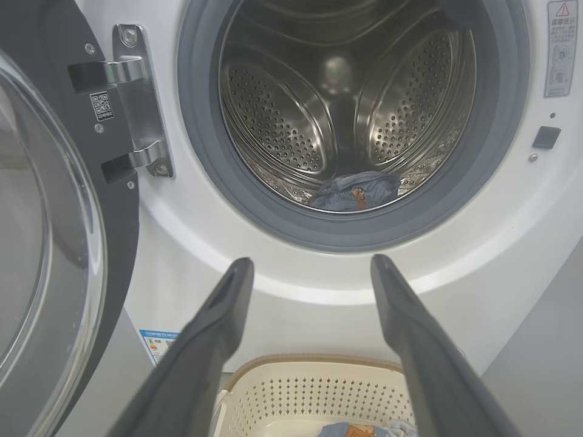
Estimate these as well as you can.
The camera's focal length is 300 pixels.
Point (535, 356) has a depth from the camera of 56.6 centimetres.
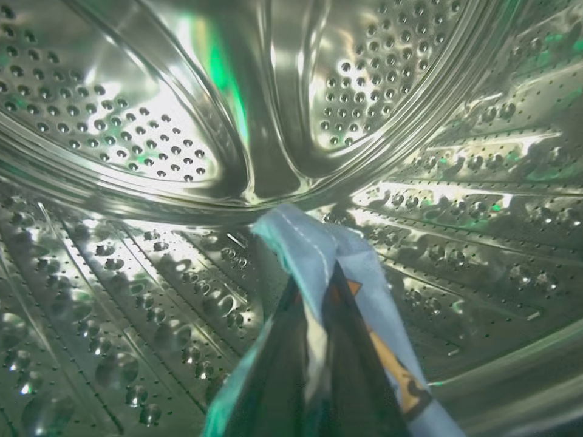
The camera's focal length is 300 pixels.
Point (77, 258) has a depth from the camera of 28.1 centimetres.
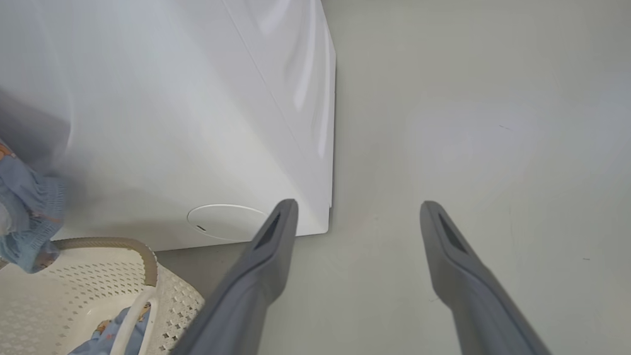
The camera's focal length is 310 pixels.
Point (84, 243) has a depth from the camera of 38.2 centimetres.
